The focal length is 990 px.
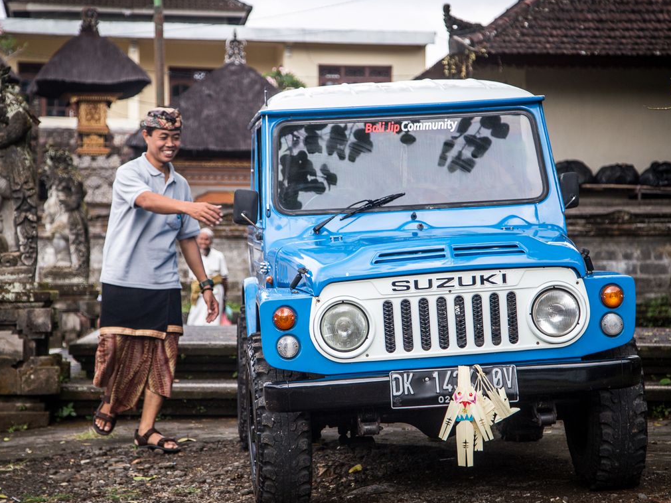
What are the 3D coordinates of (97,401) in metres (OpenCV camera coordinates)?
(-2.04, 1.29, 8.48)

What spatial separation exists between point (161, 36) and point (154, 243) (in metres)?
18.0

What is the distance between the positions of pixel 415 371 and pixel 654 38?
51.0 ft

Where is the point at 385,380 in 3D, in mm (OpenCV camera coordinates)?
(230, 597, 4552)

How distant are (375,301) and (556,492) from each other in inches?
58.4

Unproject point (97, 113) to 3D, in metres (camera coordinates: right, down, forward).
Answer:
(-6.45, -3.75, 26.79)

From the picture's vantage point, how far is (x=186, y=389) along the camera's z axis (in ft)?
27.6

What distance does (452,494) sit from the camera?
5214 millimetres

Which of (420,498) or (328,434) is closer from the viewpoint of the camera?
(420,498)

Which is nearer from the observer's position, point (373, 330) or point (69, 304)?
point (373, 330)

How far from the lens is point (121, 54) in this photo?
27811mm

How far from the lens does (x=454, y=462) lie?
20.0 ft

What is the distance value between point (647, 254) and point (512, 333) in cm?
1425

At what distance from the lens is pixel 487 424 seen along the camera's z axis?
451 cm

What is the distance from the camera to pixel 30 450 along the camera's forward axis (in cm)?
709

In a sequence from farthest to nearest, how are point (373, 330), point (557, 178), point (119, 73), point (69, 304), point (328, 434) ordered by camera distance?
1. point (119, 73)
2. point (69, 304)
3. point (328, 434)
4. point (557, 178)
5. point (373, 330)

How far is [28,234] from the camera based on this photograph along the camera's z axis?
8.85m

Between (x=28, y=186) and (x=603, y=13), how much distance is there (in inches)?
533

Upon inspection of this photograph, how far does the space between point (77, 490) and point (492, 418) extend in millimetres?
2710

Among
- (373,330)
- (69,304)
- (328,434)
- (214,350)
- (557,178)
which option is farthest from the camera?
(69,304)

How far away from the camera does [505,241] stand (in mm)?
4890

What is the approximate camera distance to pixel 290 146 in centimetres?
580
